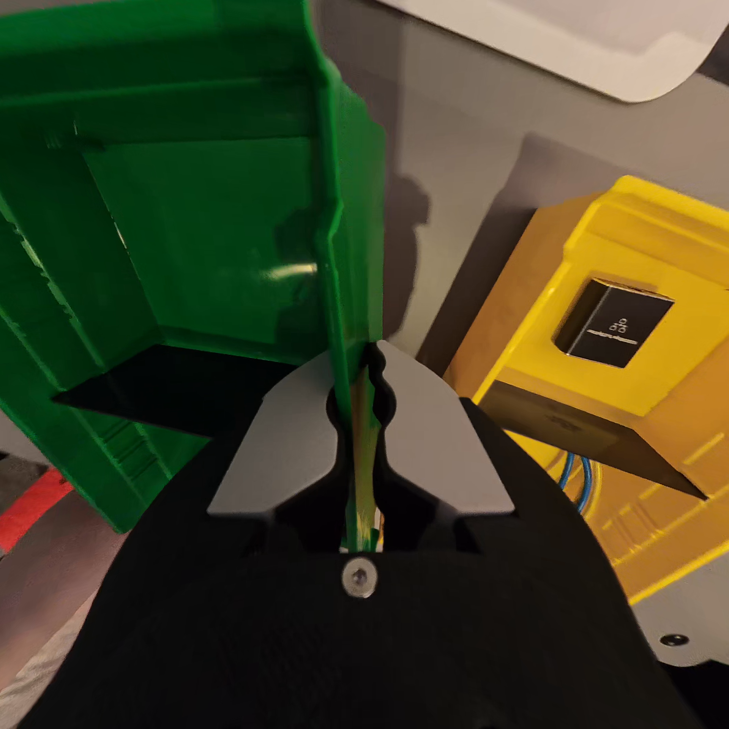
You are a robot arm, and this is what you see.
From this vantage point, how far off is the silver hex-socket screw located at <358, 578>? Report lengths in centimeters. Its depth is about 5.2 cm.
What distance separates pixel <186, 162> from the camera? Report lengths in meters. I'd say 0.164 m.
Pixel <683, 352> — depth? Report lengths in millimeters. The camera is 249 mm from pixel <683, 352>.
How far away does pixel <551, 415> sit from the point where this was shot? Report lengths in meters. I'd say 0.254 m.
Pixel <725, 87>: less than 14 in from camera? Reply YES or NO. YES.
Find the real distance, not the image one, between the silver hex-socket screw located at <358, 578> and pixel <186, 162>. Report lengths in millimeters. It comes to 205 mm.
